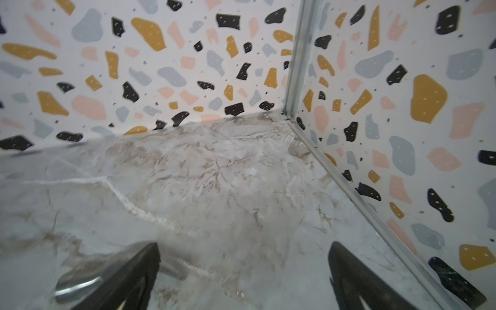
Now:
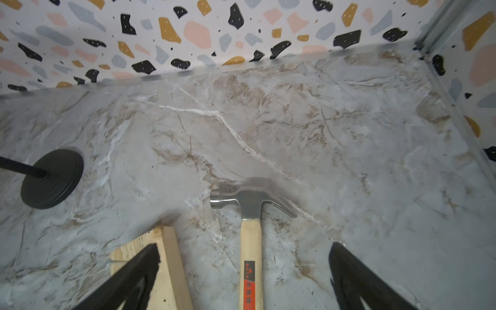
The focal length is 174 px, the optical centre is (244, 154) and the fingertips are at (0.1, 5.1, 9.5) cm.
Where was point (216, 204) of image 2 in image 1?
[67, 297]
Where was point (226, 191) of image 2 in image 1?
[88, 271]
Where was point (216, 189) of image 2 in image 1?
[72, 271]
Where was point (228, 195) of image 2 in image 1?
[89, 275]
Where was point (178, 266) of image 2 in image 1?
out of view
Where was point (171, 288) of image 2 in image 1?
out of view
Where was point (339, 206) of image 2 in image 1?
[235, 249]
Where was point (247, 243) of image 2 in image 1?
out of view
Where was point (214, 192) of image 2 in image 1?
[66, 276]
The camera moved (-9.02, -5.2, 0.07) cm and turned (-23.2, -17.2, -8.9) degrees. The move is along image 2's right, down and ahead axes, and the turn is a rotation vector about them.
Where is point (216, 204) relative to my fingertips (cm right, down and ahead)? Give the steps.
Same point in image 1: (67, 297)
Lens distortion: small
Corrected for the turn = (67, 297) rotated by (23.2, 17.2, 8.9) degrees = (159, 174)
Shift in x = 159 - 216 = -57 px
Pixels from centre = 159 - 244 = -85 px
Depth = (focal length * move right - pixels from centre * move ahead) / shift = (174 * (-9.02) - (-85) * 0.07) / (-57) = (-1569.48 - (-5.95)) / (-57) = -1563.53 / (-57) = 27.4 cm
Right of the camera ≈ -4.3 cm
Down from the camera ≈ 7.4 cm
Offset = (right, down, depth) - fingertips = (-4.3, 7.4, 27.4) - (0.1, 5.1, 9.5) = (-4.4, 2.3, 17.9) cm
If I closed now, would that point be between the fingertips? no
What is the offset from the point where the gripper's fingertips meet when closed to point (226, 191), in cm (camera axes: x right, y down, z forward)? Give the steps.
Same point in image 1: (88, 271)
Lens distortion: small
Corrected for the turn = (88, 271) rotated by (23.2, 17.2, 8.9) degrees = (170, 162)
Shift in x = 170 - 226 = -56 px
Pixels from centre = 170 - 244 = -74 px
Depth = (focal length * move right - pixels from centre * move ahead) / shift = (174 * (-9.02) - (-74) * 0.07) / (-56) = (-1569.48 - (-5.18)) / (-56) = -1564.3 / (-56) = 27.9 cm
Right of the camera ≈ -2.8 cm
Down from the camera ≈ 5.6 cm
Offset = (right, down, depth) - fingertips = (-2.8, 5.6, 27.9) - (0.1, 5.1, 9.5) = (-2.9, 0.5, 18.4) cm
If I closed now, would that point be between the fingertips? no
